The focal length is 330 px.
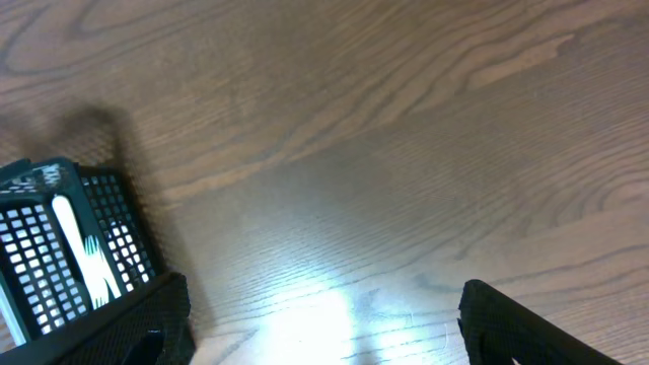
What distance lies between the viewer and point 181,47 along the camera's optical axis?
1.283 feet

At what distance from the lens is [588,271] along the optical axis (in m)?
0.371

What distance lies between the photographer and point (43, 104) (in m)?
0.413

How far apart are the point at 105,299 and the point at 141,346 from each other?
432 mm

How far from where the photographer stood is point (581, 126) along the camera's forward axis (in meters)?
0.357

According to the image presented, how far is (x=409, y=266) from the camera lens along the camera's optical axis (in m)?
0.389

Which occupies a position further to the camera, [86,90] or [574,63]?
[86,90]

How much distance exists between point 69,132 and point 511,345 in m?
0.508

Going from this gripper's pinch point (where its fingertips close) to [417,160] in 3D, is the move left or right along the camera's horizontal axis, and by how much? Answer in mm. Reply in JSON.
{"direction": "right", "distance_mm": 110}

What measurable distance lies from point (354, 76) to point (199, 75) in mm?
185

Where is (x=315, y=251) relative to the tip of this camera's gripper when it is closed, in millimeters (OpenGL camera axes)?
(-7, -51, -303)

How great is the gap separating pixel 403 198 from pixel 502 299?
310 millimetres

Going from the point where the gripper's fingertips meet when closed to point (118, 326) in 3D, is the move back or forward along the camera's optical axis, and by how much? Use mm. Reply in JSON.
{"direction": "back", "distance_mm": 27}

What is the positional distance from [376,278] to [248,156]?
0.212 m

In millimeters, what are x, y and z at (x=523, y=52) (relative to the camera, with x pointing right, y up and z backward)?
(221, 141, -356)

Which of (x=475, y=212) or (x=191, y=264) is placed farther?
(x=191, y=264)

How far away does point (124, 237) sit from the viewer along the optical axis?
1.219ft

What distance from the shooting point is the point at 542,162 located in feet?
1.197

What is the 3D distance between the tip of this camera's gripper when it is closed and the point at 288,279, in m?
0.324

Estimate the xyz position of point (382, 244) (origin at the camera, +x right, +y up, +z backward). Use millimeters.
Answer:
(73, -76, -390)

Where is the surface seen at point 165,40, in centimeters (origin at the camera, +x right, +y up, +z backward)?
(-18.7, 16.9, -39.2)

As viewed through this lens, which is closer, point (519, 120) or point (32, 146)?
point (519, 120)

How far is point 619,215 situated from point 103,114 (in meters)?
0.616

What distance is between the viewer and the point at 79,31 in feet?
1.315

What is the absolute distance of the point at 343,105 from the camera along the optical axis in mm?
380
